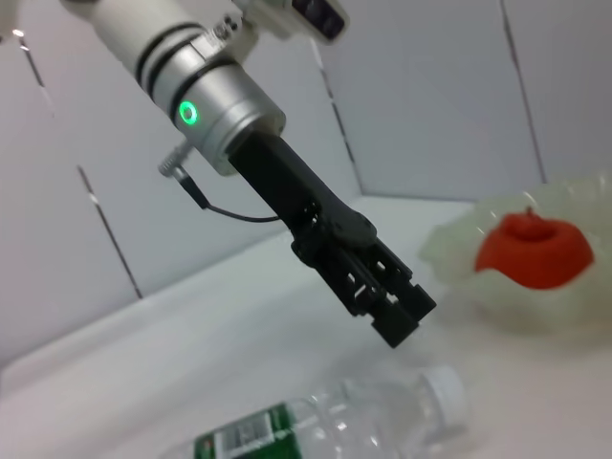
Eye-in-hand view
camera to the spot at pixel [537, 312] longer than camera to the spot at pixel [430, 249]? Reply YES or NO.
NO.
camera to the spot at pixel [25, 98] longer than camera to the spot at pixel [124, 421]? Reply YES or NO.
YES.
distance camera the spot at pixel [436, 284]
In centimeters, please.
I'd say 55.1 centimeters.
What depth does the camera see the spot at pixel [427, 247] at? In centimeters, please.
I'd estimate 49.7 centimeters.
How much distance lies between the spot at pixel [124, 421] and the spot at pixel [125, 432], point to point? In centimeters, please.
Somewhere around 2.2 centimeters.
